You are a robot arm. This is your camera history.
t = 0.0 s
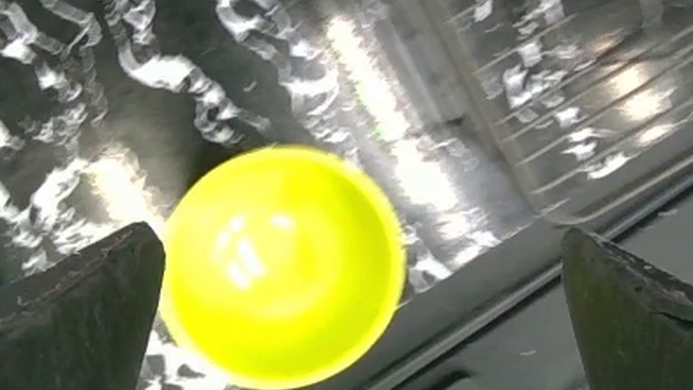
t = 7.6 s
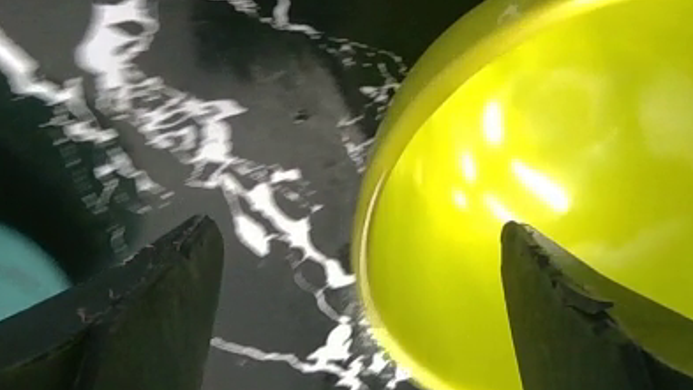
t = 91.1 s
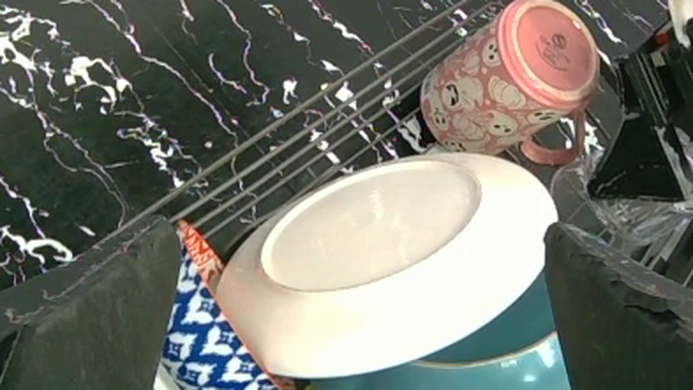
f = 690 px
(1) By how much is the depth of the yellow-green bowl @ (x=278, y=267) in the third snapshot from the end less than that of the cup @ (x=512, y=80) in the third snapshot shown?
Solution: 122 millimetres.
